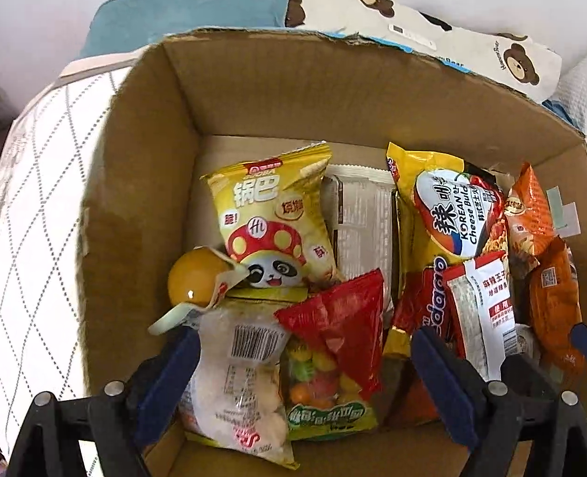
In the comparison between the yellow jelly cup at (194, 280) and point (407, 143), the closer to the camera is the yellow jelly cup at (194, 280).
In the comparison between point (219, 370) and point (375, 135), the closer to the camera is point (219, 370).
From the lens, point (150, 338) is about 14.6 cm away.
